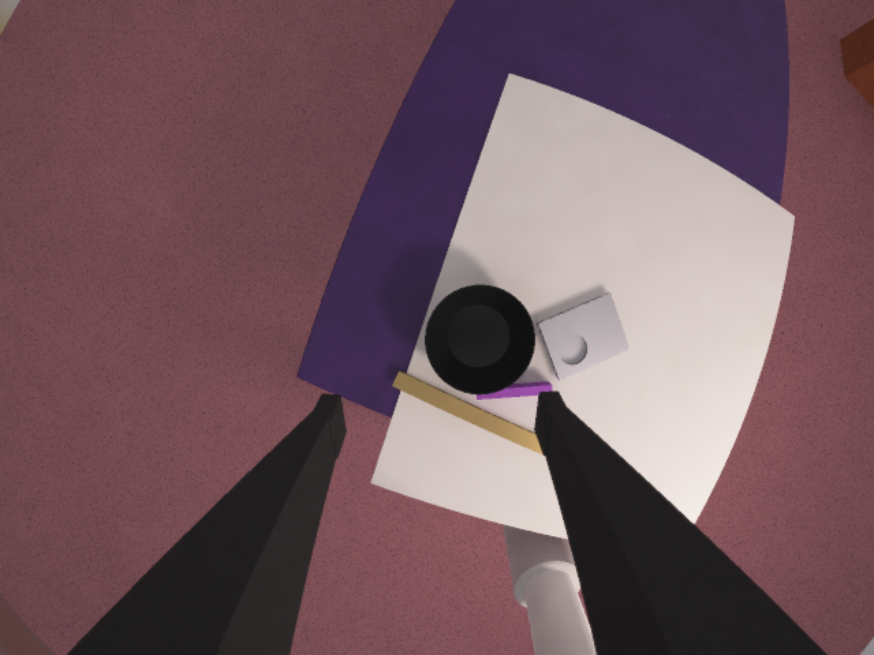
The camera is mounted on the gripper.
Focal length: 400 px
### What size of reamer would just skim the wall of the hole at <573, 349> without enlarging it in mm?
33mm

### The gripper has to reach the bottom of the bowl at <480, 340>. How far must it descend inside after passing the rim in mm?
39mm

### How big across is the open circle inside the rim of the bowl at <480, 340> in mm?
103mm

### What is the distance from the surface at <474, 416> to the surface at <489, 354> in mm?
69mm

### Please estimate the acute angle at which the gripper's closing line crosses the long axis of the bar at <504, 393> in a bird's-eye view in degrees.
3°

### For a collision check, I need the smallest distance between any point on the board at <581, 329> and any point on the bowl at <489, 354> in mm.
18mm

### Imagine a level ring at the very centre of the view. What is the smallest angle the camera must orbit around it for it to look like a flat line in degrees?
84°

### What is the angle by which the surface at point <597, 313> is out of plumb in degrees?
90°

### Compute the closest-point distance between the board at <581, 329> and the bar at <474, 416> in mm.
64mm

